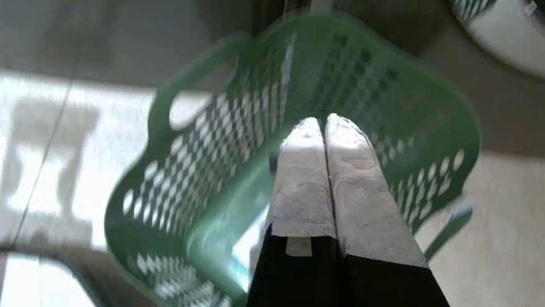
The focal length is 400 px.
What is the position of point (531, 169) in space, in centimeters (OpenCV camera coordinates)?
(47.9, 3.0, 72.7)

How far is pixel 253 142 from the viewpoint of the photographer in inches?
24.21

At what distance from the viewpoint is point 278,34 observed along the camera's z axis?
0.473 m

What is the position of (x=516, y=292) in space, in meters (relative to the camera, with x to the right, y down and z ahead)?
(0.413, 0.235, 0.669)

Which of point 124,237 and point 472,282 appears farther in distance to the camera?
point 472,282

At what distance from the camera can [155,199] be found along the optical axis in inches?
19.30

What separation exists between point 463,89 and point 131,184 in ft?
1.458

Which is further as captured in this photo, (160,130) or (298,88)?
(298,88)

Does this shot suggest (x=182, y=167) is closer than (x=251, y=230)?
Yes

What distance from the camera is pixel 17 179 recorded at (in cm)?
69.7

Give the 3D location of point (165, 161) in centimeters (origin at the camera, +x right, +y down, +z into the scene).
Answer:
(-11.9, 0.9, 45.8)

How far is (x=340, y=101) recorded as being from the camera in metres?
0.594

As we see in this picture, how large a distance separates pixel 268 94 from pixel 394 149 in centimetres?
20.4

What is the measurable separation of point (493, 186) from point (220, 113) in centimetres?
52.8

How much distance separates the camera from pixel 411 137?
55.2 cm

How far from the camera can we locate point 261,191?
680 mm

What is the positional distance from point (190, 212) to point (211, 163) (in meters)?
0.096

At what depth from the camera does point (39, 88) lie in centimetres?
73.7

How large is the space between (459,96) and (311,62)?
193 mm

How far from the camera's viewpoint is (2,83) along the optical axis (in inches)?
29.03

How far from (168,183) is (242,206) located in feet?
0.669
